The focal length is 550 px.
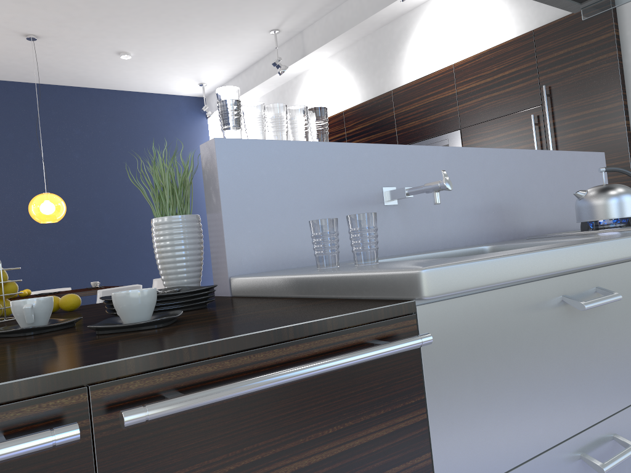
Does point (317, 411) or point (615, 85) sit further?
point (615, 85)

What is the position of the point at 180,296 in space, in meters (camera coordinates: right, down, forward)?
(-0.29, 0.13, 1.18)

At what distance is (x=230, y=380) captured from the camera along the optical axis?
0.73 metres

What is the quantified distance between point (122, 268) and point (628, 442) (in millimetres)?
7195

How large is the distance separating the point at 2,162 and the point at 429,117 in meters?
5.28

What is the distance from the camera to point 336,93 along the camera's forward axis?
643cm

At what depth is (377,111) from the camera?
19.0 ft

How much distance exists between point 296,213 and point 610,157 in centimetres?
314

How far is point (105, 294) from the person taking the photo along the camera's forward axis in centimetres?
475

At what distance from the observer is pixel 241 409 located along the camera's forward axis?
0.74m

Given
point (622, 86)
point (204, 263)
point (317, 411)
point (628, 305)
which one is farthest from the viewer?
point (204, 263)

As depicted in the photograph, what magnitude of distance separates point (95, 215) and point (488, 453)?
7.27m

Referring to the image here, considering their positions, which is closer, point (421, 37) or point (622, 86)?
point (622, 86)

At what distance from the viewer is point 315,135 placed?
5.85 feet

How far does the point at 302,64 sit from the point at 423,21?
1819 millimetres

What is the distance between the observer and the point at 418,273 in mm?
940

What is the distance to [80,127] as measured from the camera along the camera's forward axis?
24.4ft

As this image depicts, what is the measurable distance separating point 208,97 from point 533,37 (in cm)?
539

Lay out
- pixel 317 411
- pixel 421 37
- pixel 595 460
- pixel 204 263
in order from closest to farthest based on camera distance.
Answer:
pixel 317 411 < pixel 595 460 < pixel 421 37 < pixel 204 263

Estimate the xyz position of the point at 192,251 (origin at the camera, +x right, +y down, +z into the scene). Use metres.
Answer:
(-0.36, 0.04, 1.61)

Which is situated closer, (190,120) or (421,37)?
(421,37)

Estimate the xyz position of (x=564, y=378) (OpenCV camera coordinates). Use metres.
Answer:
(0.55, 0.31, 1.20)

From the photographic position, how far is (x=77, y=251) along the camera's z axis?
7285 mm
